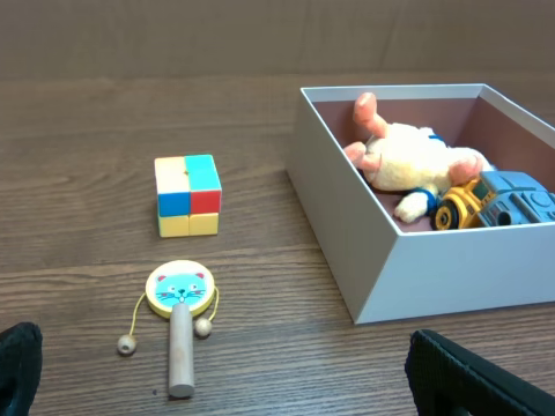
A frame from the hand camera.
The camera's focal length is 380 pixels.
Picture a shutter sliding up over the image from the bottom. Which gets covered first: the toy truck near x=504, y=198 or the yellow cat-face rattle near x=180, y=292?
The yellow cat-face rattle
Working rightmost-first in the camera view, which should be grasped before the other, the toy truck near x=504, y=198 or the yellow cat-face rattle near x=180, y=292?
The toy truck
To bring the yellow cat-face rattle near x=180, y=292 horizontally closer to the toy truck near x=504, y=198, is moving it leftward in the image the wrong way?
Yes
